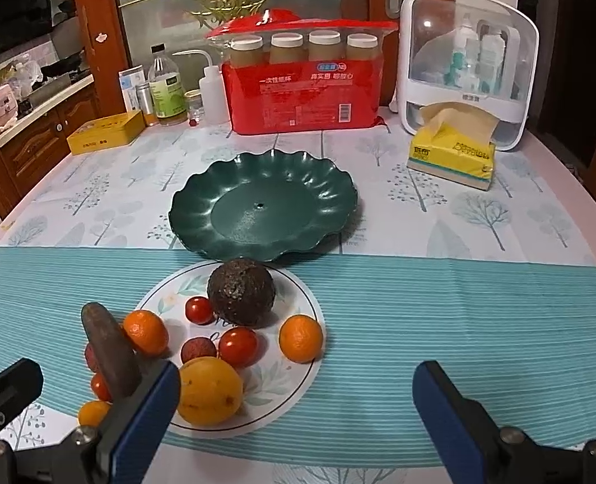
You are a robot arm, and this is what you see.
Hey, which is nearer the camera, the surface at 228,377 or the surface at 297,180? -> I'd say the surface at 228,377.
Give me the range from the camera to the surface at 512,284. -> Its depth is about 330 mm.
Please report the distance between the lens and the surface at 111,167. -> The depth is 596 mm.
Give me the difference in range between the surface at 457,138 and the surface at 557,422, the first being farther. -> Around 259 mm, I think.
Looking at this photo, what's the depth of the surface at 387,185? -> Looks like 482 mm.
